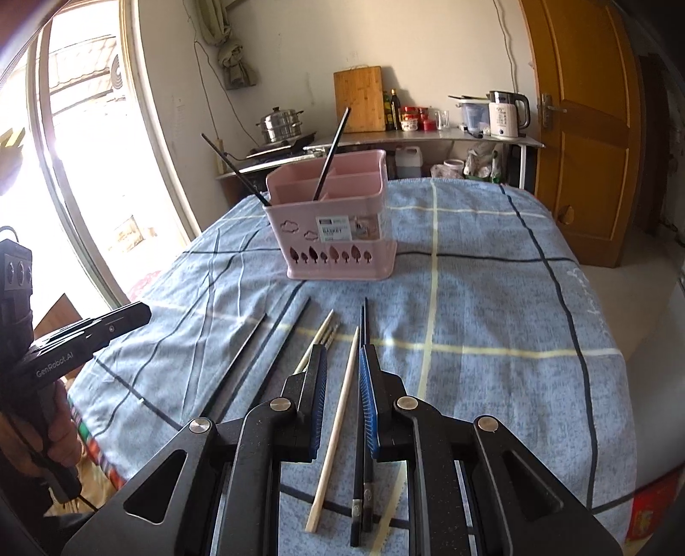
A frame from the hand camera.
Point (544, 267) sits 26.8 cm from the camera.
distance from point (340, 511) to point (133, 335) is roughly 40.4 cm
Measured point to point, point (166, 344) and point (301, 506) are 27.3 cm apart.
The distance of point (437, 441) from point (544, 267) is about 32.4 cm.
Point (133, 335) is at a depth of 33.3 cm.
The z-distance from the camera to point (516, 169) is 111.5 cm.
Along the camera's viewing axis, point (301, 506) is 14.1 cm out.
